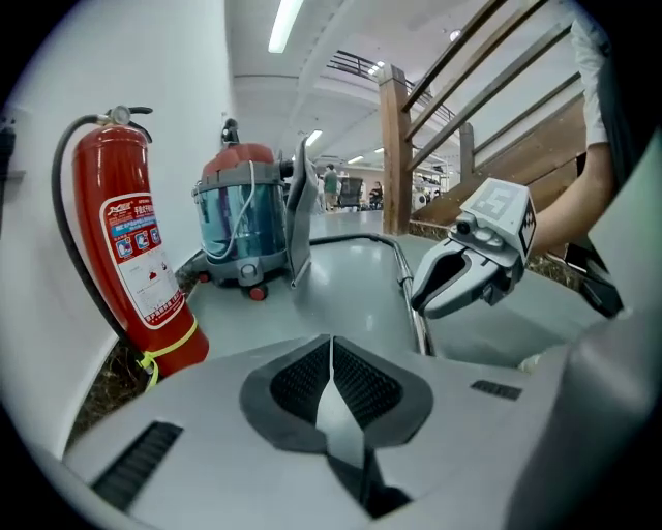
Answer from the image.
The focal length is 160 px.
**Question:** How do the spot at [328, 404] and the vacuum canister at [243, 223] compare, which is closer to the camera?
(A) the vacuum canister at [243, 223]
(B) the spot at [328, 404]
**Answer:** (B) the spot at [328, 404]

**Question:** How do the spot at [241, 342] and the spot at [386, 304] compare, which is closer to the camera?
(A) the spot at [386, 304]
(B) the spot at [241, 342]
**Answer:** (B) the spot at [241, 342]

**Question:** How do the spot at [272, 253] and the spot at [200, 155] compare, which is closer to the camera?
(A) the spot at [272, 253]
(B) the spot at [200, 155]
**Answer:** (A) the spot at [272, 253]

